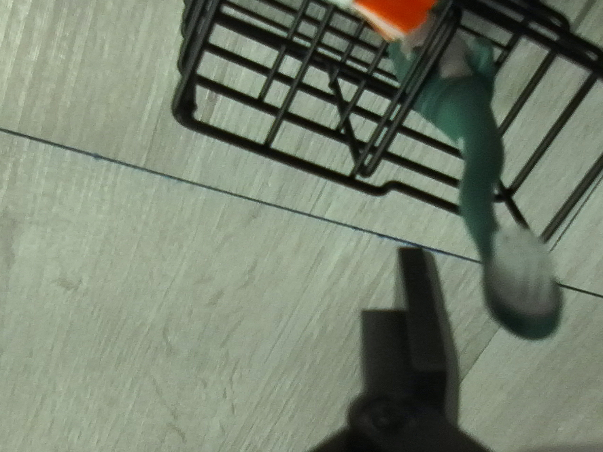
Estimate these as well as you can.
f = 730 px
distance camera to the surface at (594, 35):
30 cm
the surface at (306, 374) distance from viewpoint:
39 cm
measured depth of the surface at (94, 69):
29 cm
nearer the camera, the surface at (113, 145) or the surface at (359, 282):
The surface at (113, 145)
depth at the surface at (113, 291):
35 cm
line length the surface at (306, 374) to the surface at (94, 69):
19 cm
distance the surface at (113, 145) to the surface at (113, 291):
8 cm
